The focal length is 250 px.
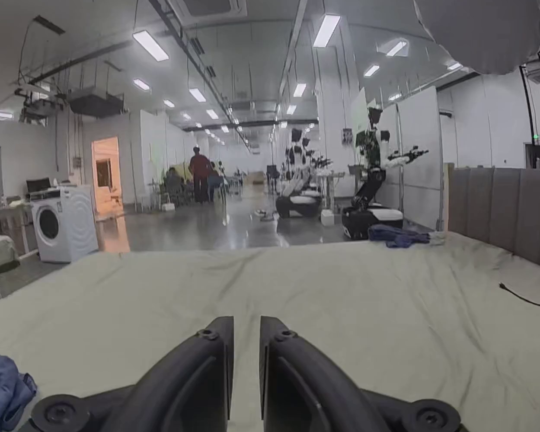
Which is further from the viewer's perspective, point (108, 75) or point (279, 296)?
point (108, 75)

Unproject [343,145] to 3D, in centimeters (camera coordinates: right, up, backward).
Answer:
(197.2, 185.9, -615.6)

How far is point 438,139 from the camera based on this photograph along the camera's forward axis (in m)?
2.402

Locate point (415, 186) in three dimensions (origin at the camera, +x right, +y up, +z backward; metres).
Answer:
(2.087, 0.417, -3.121)

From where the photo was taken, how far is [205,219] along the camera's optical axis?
15.596 feet

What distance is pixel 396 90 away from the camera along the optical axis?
7.248 m

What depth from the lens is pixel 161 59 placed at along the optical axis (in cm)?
426.6

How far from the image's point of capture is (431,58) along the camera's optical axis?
6134 mm

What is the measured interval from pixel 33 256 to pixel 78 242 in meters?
0.943

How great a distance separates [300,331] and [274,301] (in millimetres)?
155

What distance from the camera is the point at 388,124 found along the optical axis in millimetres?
3619

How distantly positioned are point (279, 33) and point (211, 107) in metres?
3.284

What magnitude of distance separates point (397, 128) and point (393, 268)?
10.996ft

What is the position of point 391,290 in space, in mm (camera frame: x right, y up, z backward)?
(353, -213, -635)

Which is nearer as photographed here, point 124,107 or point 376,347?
point 376,347

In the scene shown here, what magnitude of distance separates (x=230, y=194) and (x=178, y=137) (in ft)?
8.580

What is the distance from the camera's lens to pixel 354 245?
110.7 cm

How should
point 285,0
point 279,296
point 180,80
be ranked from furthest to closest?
point 180,80, point 285,0, point 279,296

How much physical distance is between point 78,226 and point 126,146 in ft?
16.772

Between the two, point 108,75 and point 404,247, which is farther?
point 108,75

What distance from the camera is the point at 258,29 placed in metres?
5.737

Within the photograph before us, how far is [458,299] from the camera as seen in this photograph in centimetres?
51.9

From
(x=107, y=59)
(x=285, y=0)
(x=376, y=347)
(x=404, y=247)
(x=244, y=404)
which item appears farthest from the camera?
(x=107, y=59)
